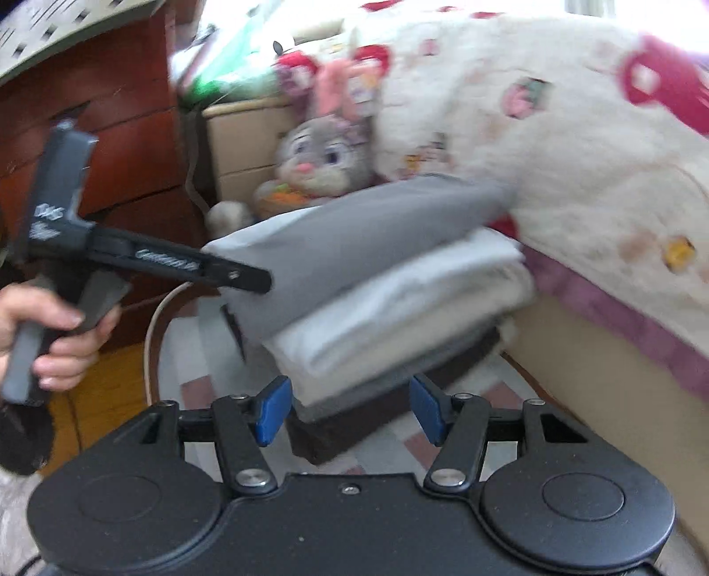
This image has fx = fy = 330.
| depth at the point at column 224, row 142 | 64.2 cm |
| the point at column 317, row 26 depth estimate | 74.9 cm |
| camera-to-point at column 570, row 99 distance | 27.4 cm |
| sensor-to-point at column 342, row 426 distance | 32.0 cm |
